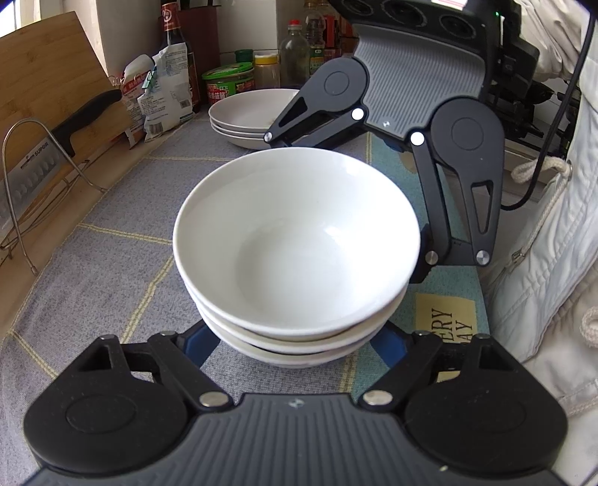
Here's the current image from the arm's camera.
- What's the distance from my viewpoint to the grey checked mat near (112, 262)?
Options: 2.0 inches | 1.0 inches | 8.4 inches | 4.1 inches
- 8.4 inches
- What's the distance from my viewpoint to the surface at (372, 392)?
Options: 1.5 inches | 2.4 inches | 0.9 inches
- 2.4 inches
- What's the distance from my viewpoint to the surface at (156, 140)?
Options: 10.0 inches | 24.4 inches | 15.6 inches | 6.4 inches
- 15.6 inches
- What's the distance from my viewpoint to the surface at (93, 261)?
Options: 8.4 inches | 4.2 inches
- 8.4 inches
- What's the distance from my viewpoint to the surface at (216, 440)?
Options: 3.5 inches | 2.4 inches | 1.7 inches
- 1.7 inches
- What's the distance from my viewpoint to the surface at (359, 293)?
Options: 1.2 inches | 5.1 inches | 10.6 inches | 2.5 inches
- 5.1 inches
